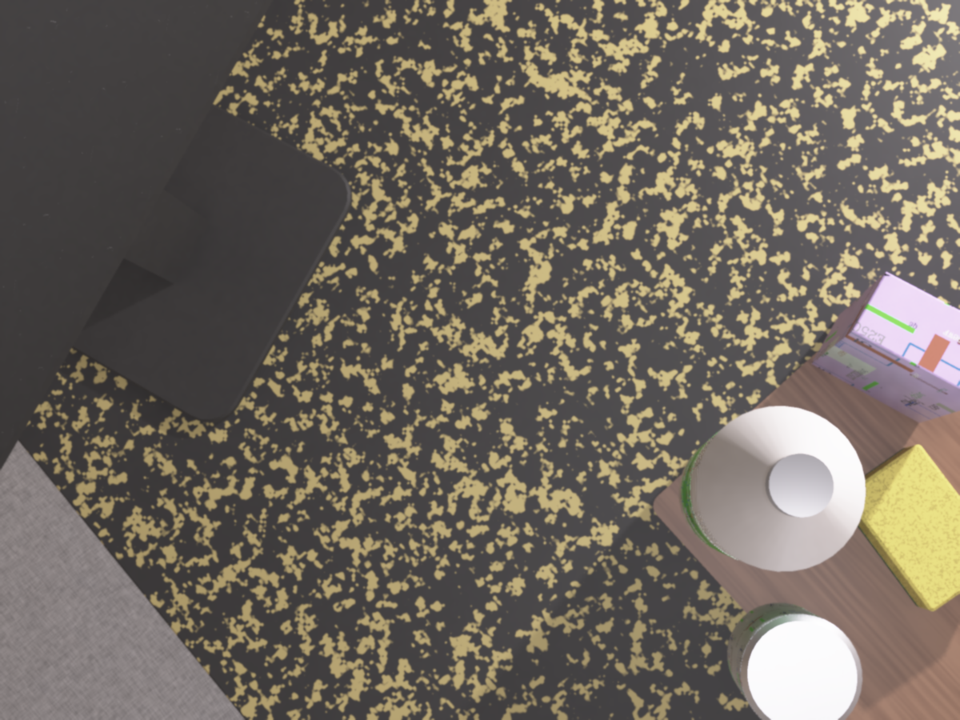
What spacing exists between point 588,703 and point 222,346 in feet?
1.245

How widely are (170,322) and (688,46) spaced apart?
0.448 metres

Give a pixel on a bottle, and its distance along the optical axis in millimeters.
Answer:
(774,490), 580 millimeters

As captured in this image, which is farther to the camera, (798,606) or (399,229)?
(399,229)

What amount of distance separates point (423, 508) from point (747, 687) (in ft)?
0.893

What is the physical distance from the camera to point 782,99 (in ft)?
3.011

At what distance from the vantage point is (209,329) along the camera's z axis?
36.92 inches

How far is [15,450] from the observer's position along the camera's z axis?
1.808 meters

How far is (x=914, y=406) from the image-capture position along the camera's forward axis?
0.835 meters

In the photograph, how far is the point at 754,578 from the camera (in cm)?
87.7

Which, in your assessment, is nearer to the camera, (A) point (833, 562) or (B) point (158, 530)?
(A) point (833, 562)

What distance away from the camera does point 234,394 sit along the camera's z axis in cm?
92.9

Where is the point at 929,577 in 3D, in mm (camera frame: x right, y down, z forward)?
(302, 146, 825)

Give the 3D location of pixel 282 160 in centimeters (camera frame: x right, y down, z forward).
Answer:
(-15.2, -15.4, 94.7)

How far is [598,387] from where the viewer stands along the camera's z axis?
0.908 meters

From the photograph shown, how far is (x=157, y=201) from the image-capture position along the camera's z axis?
33.56 inches

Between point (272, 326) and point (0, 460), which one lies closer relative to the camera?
point (0, 460)

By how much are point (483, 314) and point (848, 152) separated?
0.296 metres

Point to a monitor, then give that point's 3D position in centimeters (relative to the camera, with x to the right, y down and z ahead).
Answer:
(107, 203), at (-23.4, -9.8, 77.2)
